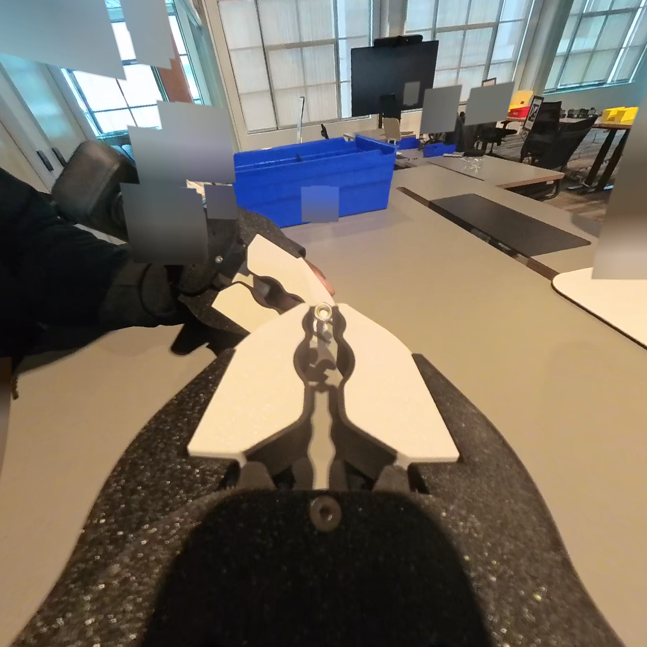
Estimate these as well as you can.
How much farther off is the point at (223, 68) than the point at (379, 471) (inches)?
188.5in.
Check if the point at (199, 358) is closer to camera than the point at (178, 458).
No.
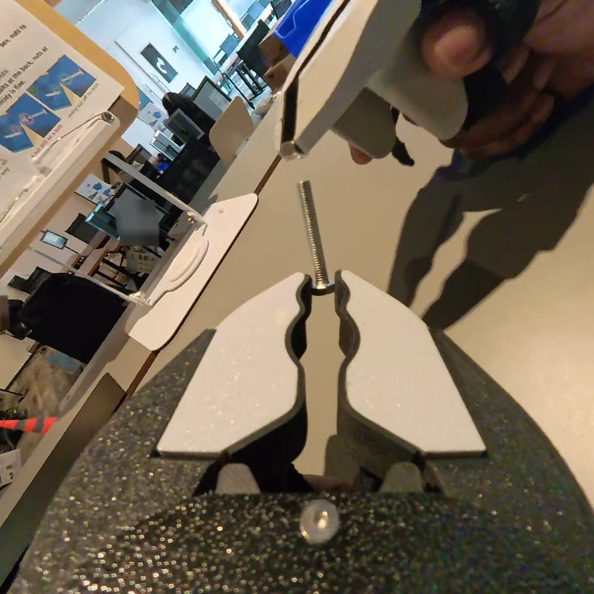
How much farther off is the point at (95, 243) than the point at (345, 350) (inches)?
189.5in.
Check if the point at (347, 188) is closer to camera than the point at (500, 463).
No.
